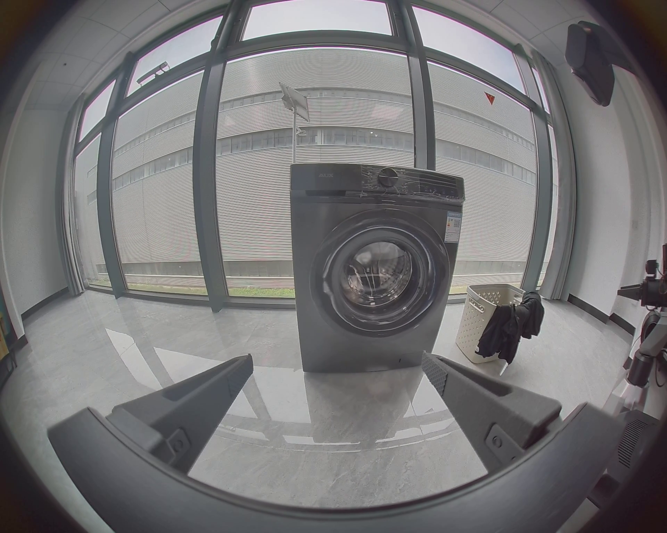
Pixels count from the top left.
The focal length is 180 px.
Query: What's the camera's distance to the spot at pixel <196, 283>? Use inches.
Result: 51 in from the camera.
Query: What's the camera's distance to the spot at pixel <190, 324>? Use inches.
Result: 40 in from the camera.
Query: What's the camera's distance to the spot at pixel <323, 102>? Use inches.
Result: 37 in from the camera.
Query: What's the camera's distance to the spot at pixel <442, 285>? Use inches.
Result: 24 in from the camera.
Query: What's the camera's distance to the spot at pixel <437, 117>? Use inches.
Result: 37 in from the camera.
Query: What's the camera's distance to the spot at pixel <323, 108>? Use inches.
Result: 38 in from the camera.
